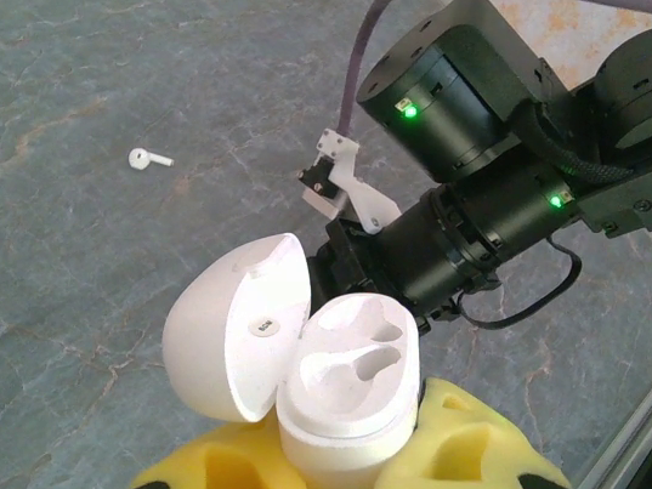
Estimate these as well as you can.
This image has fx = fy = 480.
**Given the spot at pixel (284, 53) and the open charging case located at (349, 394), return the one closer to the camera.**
Pretty sure it's the open charging case located at (349, 394).

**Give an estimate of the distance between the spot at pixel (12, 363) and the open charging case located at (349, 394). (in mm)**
About 280 millimeters apart.

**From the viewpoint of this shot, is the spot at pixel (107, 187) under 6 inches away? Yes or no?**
no

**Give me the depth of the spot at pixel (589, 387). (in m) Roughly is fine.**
Looks like 0.44 meters.

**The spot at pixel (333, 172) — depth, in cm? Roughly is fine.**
I'd estimate 31 centimeters.

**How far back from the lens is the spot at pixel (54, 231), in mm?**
About 327 millimeters from the camera.

